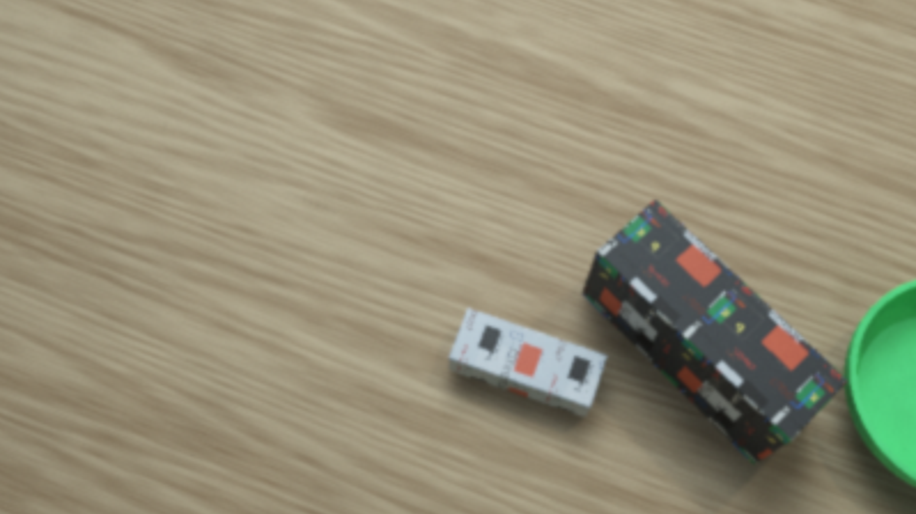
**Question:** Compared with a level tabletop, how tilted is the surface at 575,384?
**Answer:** 0 degrees.

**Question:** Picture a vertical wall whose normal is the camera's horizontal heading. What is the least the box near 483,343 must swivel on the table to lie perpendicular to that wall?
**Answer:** 69 degrees.

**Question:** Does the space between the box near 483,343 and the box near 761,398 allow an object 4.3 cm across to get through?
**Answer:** Nope.

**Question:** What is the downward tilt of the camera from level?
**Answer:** 68 degrees.

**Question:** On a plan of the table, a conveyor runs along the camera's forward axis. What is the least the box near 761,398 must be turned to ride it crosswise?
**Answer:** 48 degrees.

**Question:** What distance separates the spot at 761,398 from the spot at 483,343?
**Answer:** 15.1 cm.

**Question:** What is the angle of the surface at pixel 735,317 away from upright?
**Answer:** 90 degrees.

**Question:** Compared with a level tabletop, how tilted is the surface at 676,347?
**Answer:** 89 degrees.

